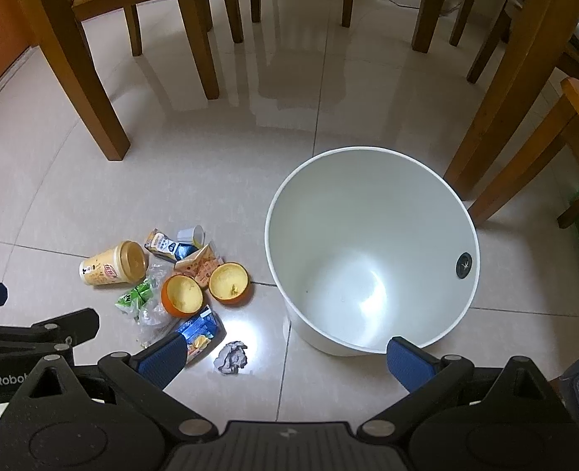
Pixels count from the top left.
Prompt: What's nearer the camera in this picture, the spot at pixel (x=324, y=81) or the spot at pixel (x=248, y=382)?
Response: spot at pixel (x=248, y=382)

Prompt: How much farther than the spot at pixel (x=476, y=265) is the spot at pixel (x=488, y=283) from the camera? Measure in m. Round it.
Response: 0.27

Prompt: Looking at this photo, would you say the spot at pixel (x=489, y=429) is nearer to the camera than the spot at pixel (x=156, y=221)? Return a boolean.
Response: true

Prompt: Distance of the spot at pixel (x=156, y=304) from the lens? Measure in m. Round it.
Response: 0.51

